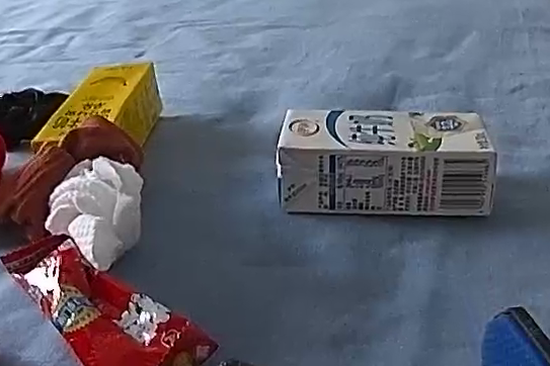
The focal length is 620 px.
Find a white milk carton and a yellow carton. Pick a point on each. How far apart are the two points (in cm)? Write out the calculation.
White milk carton: at (387, 163), depth ~ 29.6 cm
Yellow carton: at (113, 97), depth ~ 39.9 cm
Gap across the image ~ 15.7 cm
Depth gap = 39.9 - 29.6 = 10.3 cm
Distance = sqrt(gap across the image**2 + depth gap**2) = sqrt(15.7**2 + 10.3**2) = 18.8 cm
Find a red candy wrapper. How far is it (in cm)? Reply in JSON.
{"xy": [124, 335], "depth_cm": 22.2}
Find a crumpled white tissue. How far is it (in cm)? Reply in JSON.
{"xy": [98, 208], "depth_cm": 28.0}
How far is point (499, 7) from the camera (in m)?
0.625
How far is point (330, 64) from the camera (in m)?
0.521
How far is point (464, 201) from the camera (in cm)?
29.6
